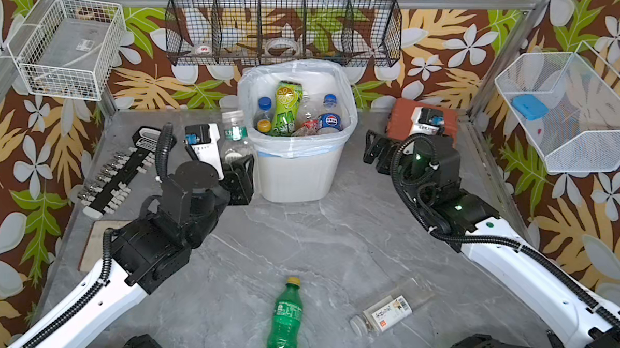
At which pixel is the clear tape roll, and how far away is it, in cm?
(277, 46), 99.8 cm
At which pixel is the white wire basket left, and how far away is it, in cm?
(67, 47), 86.3 cm
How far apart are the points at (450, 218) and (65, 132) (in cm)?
94.6
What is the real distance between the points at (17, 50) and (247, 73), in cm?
47.4
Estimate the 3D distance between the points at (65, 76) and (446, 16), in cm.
93.2
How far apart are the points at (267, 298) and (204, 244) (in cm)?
20.5
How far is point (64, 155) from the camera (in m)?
1.003
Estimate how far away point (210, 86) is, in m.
1.191
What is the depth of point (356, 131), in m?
0.801
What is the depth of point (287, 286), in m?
0.849
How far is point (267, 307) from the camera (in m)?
0.851
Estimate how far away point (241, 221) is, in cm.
98.6
